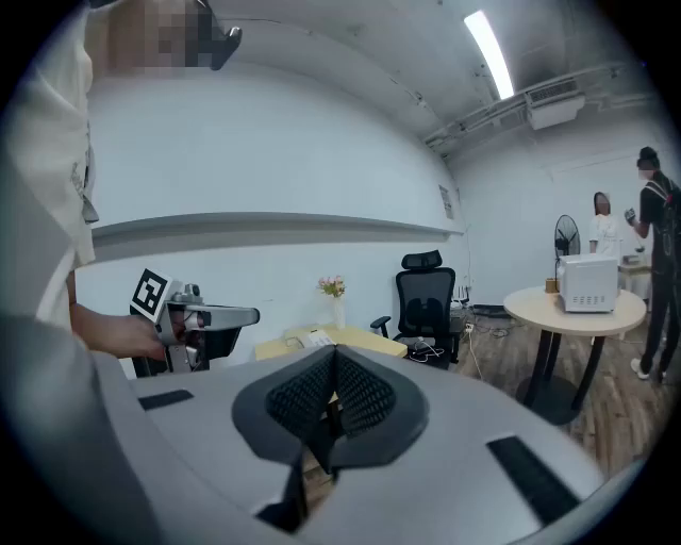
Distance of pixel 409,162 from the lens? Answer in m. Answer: ~1.74 meters
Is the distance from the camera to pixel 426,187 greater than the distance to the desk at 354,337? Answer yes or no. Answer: Yes
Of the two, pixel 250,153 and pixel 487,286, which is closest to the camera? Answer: Pixel 250,153
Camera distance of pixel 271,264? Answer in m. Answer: ~0.98 meters
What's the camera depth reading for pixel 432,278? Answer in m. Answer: ~1.27 meters
